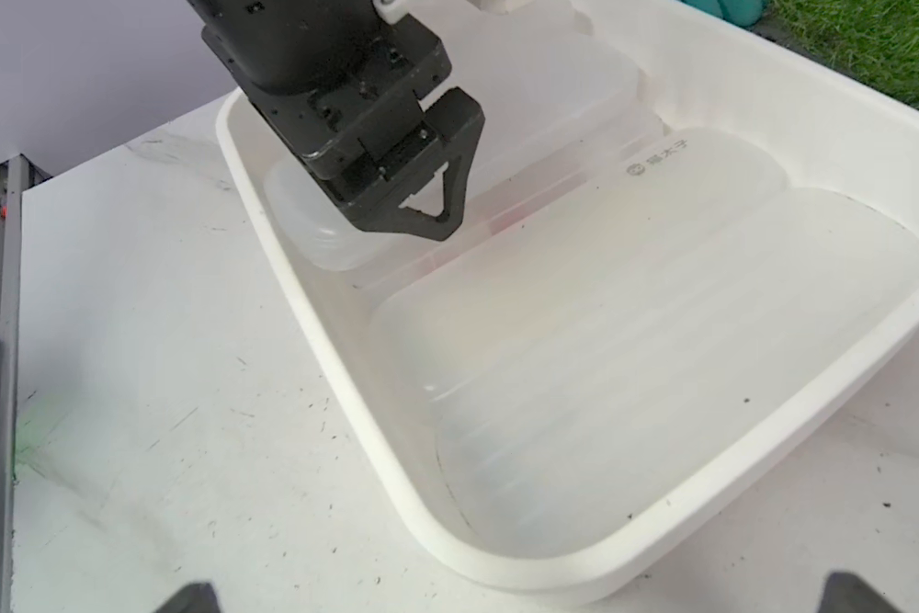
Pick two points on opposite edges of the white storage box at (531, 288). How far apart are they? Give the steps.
True size ~ 25.2 cm
Opposite edges: (333, 388), (900, 104)
Size in pixels = sqrt((900 - 333)**2 + (388 - 104)**2) = 634 px
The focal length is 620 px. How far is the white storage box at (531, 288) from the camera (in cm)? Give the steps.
Depth = focal length * true size / size in pixels = 620 * 25.2 / 634 = 24.6 cm
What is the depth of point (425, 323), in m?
0.298
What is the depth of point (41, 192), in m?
0.491
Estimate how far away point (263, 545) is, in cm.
26.5
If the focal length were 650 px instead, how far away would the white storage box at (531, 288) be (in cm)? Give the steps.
Depth = focal length * true size / size in pixels = 650 * 25.2 / 634 = 25.8 cm
